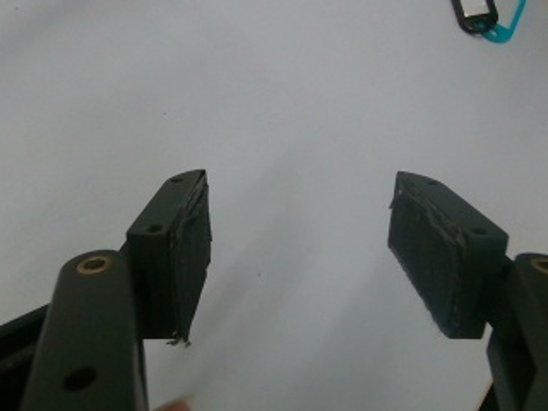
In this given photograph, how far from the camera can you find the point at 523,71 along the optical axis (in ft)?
0.688

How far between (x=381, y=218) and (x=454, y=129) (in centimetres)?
6.7

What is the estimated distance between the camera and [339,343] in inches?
5.88

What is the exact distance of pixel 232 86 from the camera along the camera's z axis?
182 millimetres

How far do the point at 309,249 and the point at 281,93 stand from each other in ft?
0.259

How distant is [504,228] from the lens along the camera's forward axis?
17.6 cm

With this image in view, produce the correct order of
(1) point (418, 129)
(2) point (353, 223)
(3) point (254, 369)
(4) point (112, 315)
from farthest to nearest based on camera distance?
(1) point (418, 129)
(2) point (353, 223)
(3) point (254, 369)
(4) point (112, 315)

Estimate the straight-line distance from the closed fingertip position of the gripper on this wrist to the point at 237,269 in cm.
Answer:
5.9

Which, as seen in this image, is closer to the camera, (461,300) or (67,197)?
(461,300)

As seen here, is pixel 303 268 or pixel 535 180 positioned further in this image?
pixel 535 180

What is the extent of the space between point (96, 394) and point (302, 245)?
118 millimetres

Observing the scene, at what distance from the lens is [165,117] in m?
0.172

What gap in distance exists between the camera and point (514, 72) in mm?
208

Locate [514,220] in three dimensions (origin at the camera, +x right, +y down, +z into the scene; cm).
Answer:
(11.7, 0.7, 17.8)

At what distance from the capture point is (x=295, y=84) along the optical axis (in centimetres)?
18.7

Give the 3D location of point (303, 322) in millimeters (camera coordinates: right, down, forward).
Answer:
(12, 47, 150)

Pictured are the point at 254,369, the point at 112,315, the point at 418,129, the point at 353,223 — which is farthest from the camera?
the point at 418,129

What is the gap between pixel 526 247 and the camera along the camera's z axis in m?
0.174

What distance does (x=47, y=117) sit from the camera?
16.5 centimetres

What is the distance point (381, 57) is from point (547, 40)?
0.361 ft

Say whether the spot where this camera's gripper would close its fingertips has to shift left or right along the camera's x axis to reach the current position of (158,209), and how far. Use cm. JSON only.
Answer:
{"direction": "left", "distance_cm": 3.2}

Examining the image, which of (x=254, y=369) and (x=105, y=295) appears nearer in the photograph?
(x=105, y=295)

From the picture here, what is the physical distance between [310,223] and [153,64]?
0.108 metres

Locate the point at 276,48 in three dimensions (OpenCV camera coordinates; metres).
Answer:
(0.001, -0.081, 0.193)

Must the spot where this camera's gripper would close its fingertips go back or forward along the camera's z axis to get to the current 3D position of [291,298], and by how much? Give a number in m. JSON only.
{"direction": "forward", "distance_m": 0.045}

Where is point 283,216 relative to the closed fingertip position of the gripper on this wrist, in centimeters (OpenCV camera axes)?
(-0.2, 0.9, 5.6)

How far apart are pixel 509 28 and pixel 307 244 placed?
0.182m
